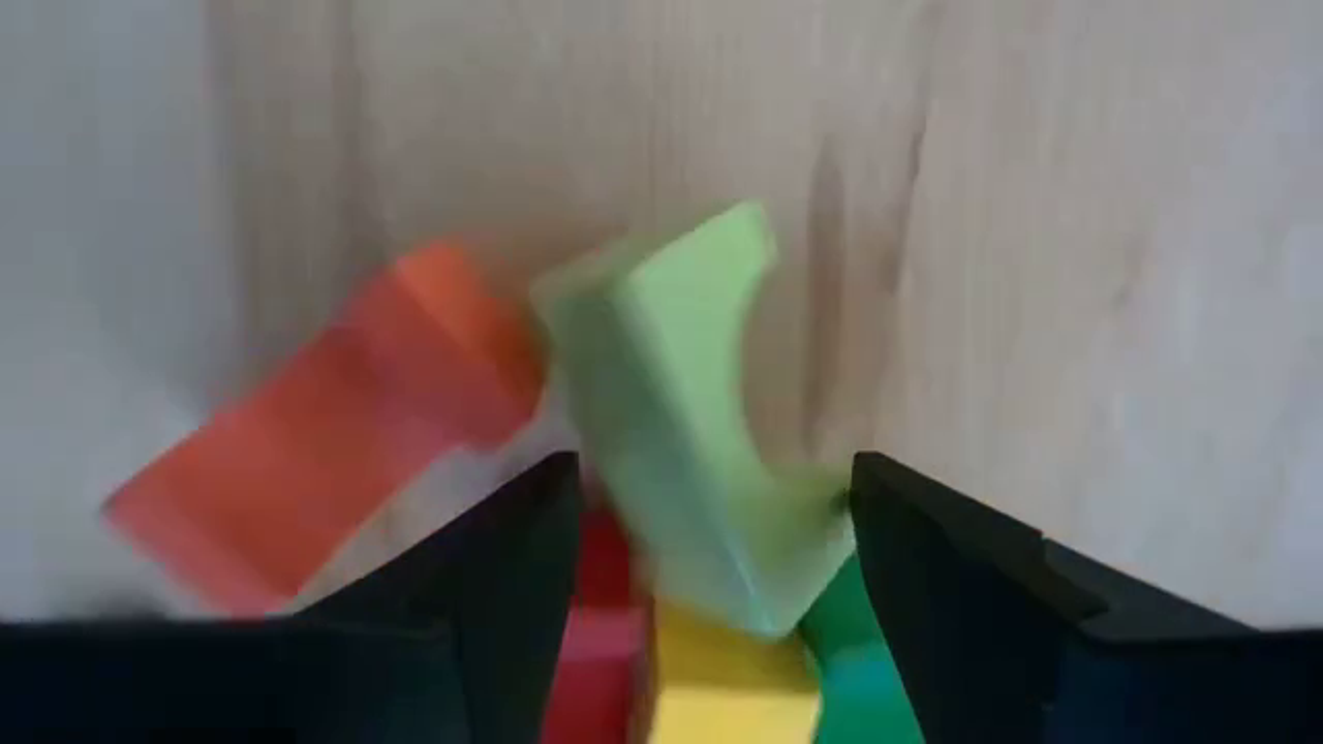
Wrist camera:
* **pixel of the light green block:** (679,439)
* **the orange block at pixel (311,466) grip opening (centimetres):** 2.6
